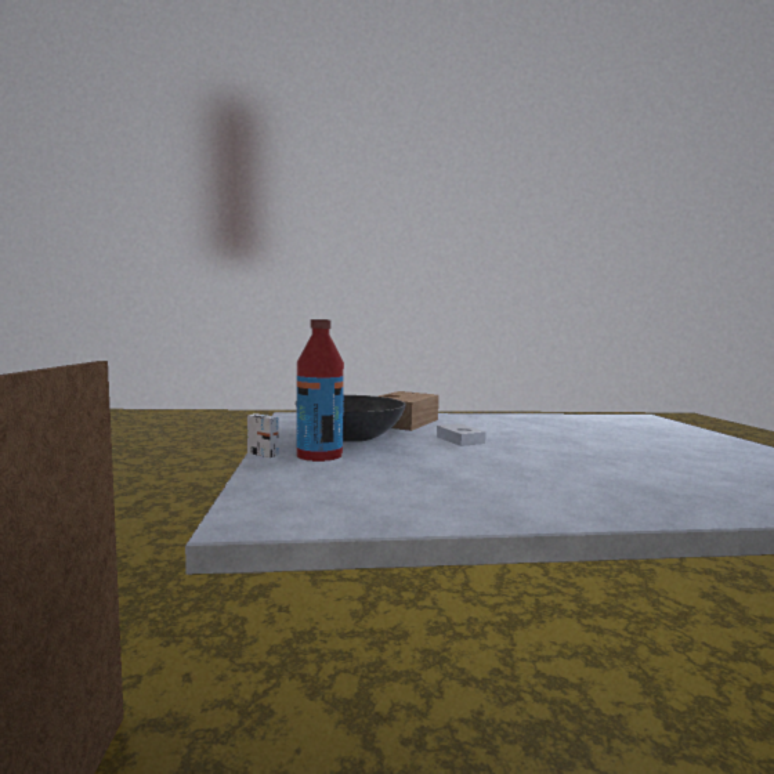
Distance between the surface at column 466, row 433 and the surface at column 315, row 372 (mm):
285
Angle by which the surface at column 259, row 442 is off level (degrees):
90
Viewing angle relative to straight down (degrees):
83
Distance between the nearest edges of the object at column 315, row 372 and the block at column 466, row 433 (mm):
202
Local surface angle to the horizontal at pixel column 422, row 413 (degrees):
90
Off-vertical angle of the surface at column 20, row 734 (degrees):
0
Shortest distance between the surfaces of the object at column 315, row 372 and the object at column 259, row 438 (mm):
26
